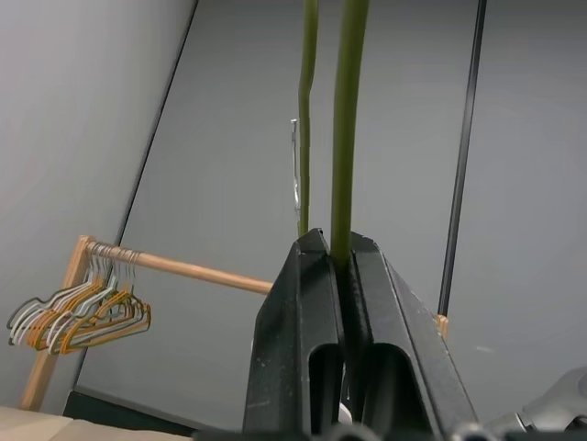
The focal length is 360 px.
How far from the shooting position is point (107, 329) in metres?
0.68

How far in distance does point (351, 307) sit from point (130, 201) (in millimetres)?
1477

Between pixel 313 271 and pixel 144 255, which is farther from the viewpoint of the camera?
pixel 144 255

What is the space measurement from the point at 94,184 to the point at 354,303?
4.041ft

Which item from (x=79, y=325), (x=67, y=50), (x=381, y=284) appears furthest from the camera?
(x=67, y=50)

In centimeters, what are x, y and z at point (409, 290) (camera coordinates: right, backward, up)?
(2.3, -7.2, -1.4)

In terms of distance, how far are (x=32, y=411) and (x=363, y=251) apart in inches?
31.37

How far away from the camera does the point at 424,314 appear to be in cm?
6.8

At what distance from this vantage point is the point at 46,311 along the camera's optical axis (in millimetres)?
576

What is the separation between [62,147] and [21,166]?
0.14 meters

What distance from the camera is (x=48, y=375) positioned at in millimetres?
640

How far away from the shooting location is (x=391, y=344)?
0.06 m

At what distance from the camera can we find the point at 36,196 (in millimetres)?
889

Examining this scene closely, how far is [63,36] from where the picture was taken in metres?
0.88

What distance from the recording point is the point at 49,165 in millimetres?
910

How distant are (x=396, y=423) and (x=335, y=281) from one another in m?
0.03

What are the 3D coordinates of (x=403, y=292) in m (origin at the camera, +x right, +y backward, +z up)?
(0.022, -0.071, -0.014)

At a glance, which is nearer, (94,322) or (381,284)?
(381,284)

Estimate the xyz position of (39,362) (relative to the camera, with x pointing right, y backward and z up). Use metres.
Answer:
(-0.451, -0.635, -0.252)

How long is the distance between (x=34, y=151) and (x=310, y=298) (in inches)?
40.23

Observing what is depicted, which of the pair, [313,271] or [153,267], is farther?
[153,267]

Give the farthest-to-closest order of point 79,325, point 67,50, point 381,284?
point 67,50, point 79,325, point 381,284

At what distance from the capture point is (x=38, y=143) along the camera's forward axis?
2.826 ft
